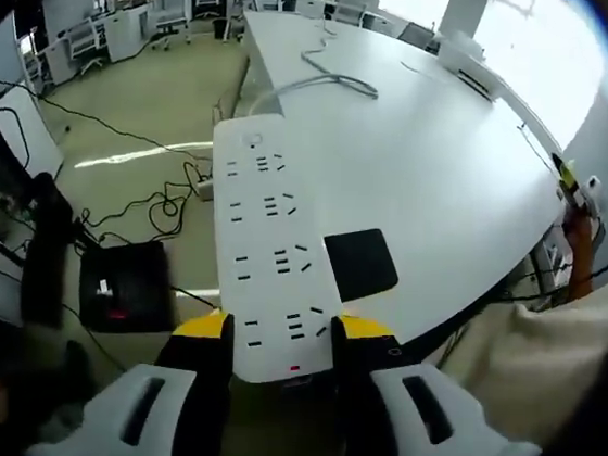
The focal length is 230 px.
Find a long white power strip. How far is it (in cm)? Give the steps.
Position in the image: (270, 242)
Endpoints: (216, 257), (323, 237)
Size in pixels = √((323 - 216)² + (257 - 237)²) = 109 px
True size ≈ 7.3 cm
Depth = focal length × true size / size in pixels = 230 × 7.3 / 109 = 15.4 cm
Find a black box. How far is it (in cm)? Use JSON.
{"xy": [124, 296], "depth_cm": 69.5}
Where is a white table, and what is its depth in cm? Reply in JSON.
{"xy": [439, 166], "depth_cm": 24.4}
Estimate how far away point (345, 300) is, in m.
0.145
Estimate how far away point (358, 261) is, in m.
0.162
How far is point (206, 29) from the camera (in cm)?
291.9
